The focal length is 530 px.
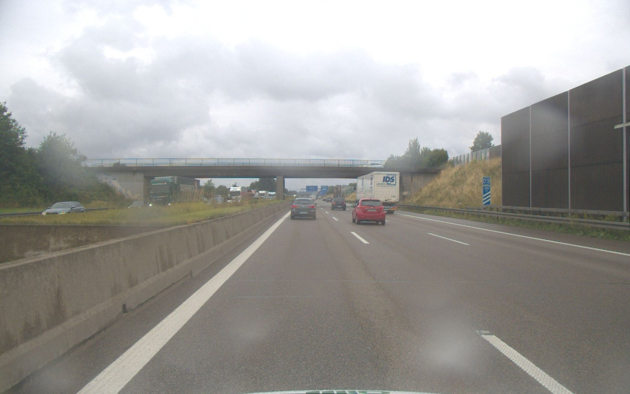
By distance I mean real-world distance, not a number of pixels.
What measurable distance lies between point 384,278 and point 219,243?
4862 mm

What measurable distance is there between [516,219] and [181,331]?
30.0 metres

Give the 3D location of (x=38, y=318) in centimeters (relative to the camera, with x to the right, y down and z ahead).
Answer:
(-234, 99, 440)

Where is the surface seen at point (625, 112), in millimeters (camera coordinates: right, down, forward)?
(13699, -3494, 23769)

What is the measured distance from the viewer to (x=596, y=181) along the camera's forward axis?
2612 cm

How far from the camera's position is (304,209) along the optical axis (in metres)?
33.9

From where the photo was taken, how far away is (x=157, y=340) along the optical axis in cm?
577

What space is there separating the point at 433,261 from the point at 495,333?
286 inches

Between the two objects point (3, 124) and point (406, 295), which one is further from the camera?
point (3, 124)

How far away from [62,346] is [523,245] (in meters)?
16.5

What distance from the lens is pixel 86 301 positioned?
5365mm

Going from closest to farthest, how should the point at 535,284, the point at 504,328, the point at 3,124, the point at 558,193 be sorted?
the point at 504,328 < the point at 535,284 < the point at 558,193 < the point at 3,124

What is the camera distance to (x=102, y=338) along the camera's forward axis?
18.2 ft

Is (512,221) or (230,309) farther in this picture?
(512,221)

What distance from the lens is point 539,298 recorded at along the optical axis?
8.39 metres

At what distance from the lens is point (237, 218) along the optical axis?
17.4 meters

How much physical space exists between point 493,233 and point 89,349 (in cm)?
2240

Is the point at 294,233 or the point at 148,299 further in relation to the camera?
the point at 294,233

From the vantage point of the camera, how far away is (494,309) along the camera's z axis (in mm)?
7603

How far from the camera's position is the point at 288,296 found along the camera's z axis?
27.6 feet

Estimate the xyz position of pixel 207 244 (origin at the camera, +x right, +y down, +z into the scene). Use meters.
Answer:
(-2.52, 1.08, 11.89)

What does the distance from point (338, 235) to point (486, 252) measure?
808 cm

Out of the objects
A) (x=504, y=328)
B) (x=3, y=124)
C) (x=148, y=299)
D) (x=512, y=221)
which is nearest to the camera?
(x=504, y=328)
